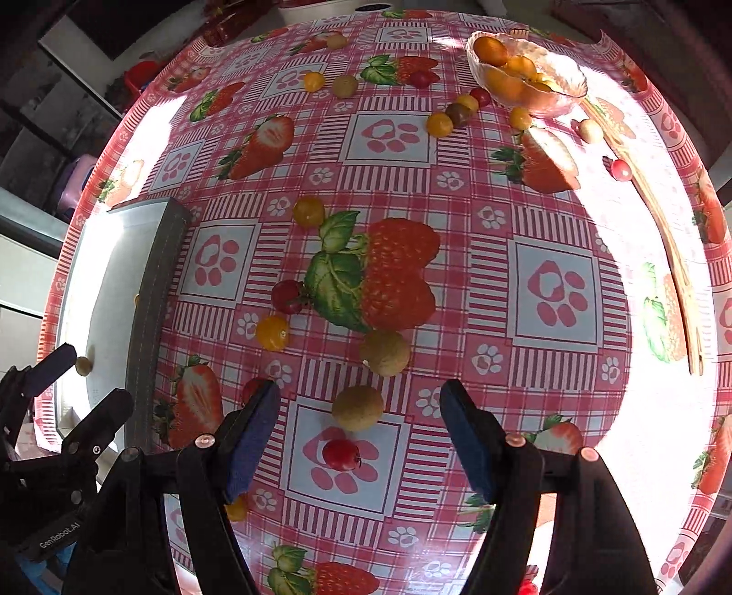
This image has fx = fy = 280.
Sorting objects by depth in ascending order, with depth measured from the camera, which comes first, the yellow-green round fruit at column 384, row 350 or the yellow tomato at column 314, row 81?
the yellow-green round fruit
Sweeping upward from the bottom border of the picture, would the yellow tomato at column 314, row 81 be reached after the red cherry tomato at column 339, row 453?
yes
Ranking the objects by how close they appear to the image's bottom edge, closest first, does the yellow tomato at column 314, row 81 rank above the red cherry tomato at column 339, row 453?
no
